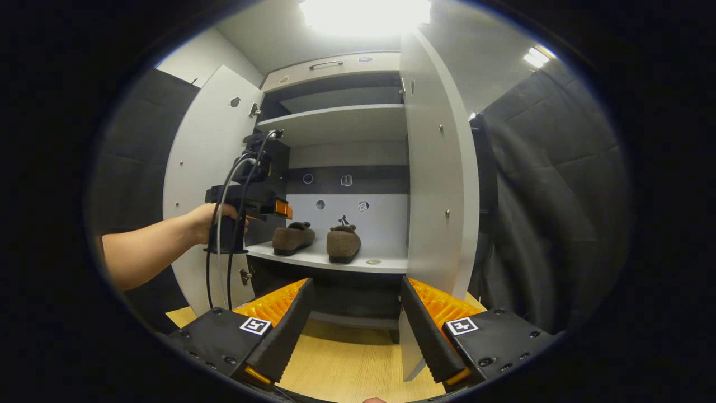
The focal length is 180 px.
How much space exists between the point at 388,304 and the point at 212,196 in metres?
0.561

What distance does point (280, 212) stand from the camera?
0.374m

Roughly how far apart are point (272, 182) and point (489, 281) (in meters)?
1.325

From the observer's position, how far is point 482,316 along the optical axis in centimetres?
6.2

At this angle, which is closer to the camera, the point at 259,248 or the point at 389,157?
the point at 259,248

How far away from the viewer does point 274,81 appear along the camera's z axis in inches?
17.06

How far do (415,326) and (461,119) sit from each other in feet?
0.581

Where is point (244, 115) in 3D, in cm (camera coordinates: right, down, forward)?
(-34.4, -31.0, 39.1)

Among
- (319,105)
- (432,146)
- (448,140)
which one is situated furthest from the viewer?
(319,105)

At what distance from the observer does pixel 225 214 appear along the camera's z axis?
0.237 metres

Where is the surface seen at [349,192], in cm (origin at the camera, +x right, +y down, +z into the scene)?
(-3.7, -5.6, 67.7)

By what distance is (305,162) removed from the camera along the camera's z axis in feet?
2.304

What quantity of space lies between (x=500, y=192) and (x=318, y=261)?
3.451 feet

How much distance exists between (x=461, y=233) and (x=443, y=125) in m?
0.114

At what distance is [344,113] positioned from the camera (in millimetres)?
439

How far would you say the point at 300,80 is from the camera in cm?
42.4

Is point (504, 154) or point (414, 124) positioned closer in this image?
point (414, 124)

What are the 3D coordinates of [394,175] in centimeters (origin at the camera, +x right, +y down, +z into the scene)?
(13.2, -12.9, 65.0)

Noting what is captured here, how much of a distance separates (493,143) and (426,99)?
106.8 centimetres

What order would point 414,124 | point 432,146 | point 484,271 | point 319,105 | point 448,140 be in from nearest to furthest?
point 448,140 → point 432,146 → point 414,124 → point 319,105 → point 484,271

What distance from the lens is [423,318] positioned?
0.083 metres

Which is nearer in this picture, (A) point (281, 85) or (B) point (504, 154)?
(A) point (281, 85)

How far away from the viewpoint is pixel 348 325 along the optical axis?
0.370m
